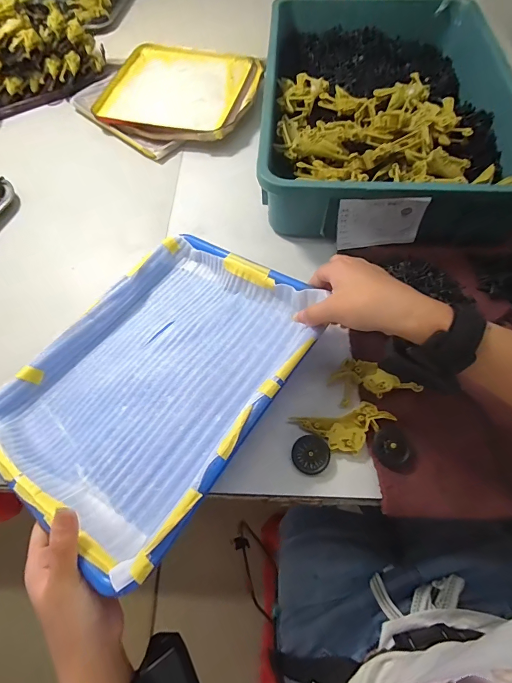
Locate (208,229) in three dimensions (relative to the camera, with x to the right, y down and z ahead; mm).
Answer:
(-71, -166, 525)

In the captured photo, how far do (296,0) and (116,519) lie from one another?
34.58 inches

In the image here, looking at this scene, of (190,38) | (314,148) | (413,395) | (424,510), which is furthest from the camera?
(190,38)

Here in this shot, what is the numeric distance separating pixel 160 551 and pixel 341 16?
0.914m

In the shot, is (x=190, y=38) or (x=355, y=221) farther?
(x=190, y=38)

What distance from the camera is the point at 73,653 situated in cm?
25.8

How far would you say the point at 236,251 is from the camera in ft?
1.685

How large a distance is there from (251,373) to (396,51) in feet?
2.324

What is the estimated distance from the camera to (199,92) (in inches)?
25.64

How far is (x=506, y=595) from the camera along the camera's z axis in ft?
1.357

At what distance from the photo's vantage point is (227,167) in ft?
1.907

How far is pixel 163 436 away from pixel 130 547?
0.096 metres

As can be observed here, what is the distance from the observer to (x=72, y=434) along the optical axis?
36.3 cm

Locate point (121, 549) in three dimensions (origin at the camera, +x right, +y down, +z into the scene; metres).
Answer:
(-0.111, 0.172, 0.291)

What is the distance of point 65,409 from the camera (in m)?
0.379

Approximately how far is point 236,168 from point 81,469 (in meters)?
0.490

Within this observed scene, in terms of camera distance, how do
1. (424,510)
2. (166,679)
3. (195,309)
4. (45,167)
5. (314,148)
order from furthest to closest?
(45,167) → (314,148) → (195,309) → (424,510) → (166,679)

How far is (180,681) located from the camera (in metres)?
0.276

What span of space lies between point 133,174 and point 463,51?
647 millimetres

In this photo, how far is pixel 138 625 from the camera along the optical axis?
855mm

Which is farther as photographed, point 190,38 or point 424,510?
point 190,38

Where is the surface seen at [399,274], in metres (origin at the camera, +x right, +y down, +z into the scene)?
(0.180, -0.083, 0.440)

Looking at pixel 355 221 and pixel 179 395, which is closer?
pixel 179 395
